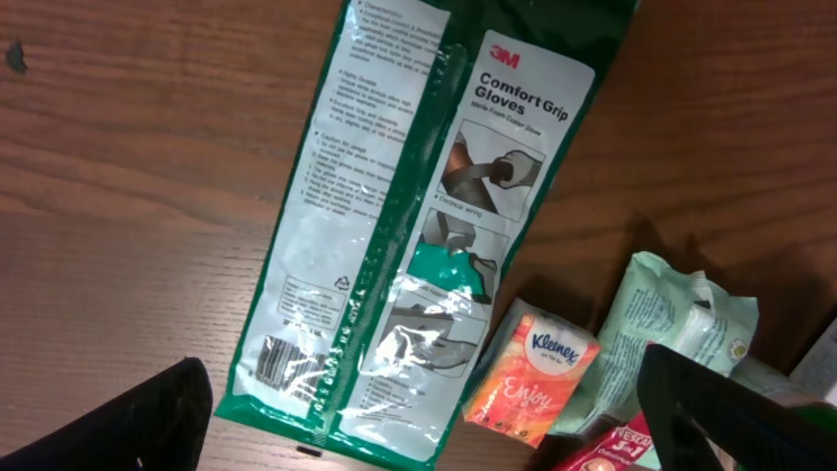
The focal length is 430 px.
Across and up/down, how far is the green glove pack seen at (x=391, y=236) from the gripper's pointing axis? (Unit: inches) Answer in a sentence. You'd move 0.5 inches left and 1.0 inches down.
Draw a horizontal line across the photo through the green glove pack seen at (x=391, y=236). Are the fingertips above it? No.
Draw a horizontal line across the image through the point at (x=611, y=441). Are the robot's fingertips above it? Yes.
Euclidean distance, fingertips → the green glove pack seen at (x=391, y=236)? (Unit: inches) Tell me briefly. About 5.5 inches straight-line.
